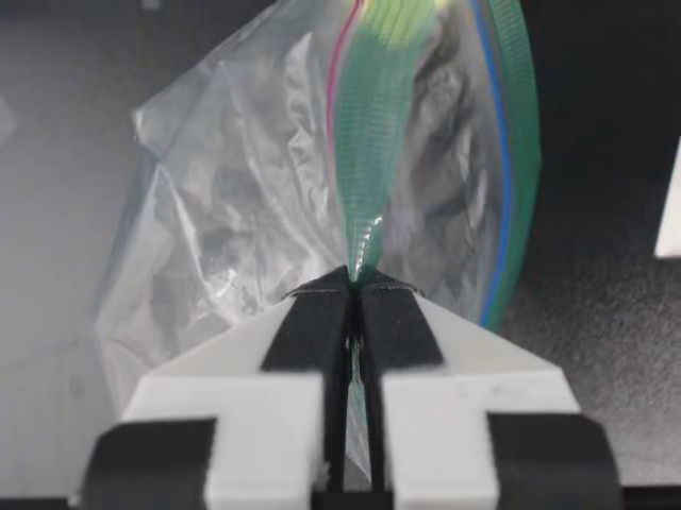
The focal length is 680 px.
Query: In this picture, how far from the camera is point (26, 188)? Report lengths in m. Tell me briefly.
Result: Roughly 0.351 m.
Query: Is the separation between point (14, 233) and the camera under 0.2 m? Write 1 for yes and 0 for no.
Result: 0
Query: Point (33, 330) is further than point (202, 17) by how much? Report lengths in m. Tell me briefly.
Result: 0.055 m more distance.
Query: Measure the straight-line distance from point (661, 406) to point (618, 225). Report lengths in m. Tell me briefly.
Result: 0.068 m or so.
